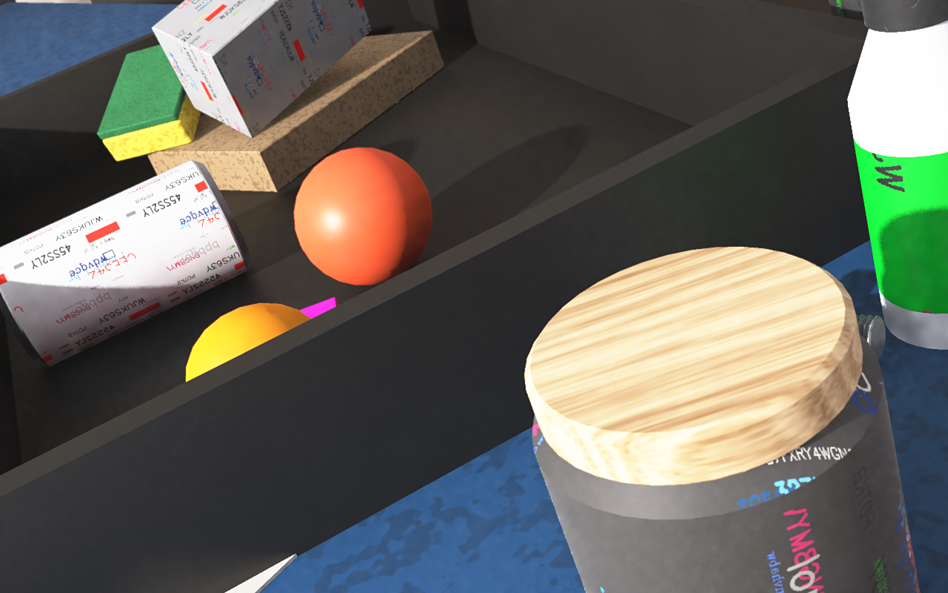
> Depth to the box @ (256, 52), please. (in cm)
70.1
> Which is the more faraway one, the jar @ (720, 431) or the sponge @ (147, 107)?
sponge
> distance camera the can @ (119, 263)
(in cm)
57.2
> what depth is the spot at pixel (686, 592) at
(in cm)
25.9
